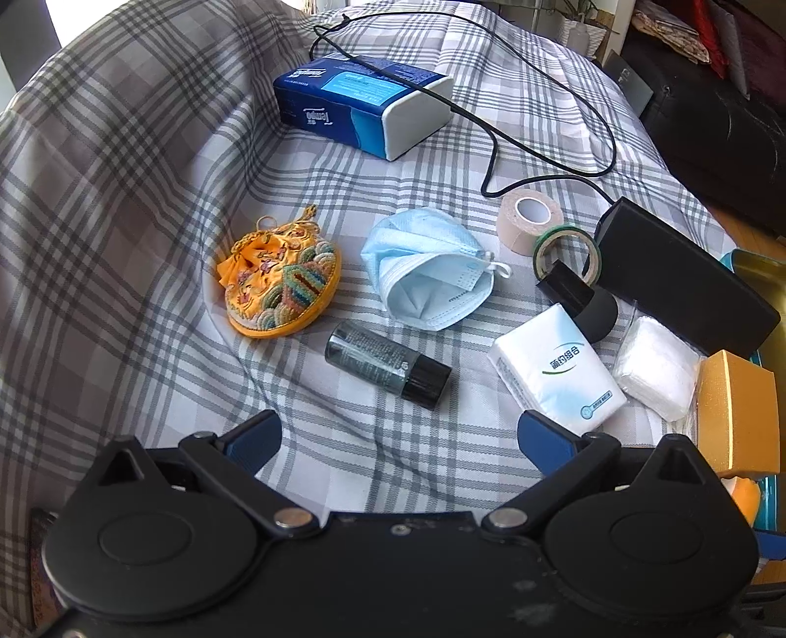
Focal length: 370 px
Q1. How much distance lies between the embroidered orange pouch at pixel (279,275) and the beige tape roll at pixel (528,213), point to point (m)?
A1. Best guess: 0.185 m.

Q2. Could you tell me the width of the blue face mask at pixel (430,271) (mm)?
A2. Around 84 mm across.

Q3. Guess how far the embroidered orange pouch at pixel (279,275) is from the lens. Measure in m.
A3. The depth is 0.198 m.

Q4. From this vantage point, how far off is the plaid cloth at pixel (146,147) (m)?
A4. The plaid cloth at pixel (146,147) sits about 0.193 m away.

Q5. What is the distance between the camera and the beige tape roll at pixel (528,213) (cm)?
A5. Roughly 26.0 cm from the viewpoint.

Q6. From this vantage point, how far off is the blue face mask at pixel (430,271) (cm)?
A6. 22.3 cm.

